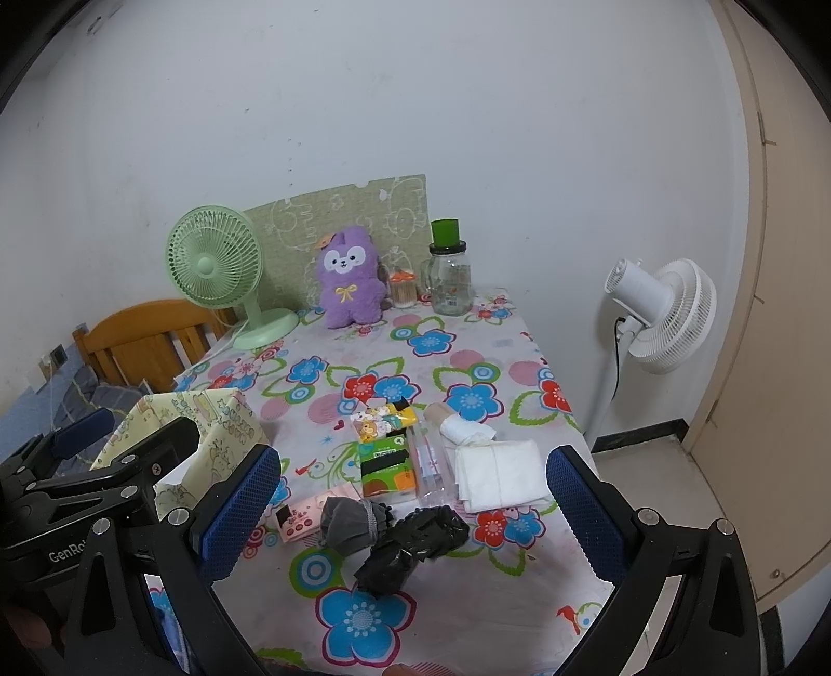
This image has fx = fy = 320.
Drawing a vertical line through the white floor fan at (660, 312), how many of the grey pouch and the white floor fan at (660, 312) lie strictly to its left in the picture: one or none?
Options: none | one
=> one
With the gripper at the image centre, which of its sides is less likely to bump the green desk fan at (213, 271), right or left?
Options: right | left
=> right
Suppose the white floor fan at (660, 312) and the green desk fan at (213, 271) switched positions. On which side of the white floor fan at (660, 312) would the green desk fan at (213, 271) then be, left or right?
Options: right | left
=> right
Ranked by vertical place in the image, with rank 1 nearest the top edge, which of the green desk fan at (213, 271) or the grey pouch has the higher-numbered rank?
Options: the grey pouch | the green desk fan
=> the grey pouch
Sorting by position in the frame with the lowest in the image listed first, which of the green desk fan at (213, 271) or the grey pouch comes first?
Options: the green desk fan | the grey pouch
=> the grey pouch
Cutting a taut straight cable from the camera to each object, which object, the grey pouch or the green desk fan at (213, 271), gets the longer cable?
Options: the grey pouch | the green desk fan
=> the green desk fan
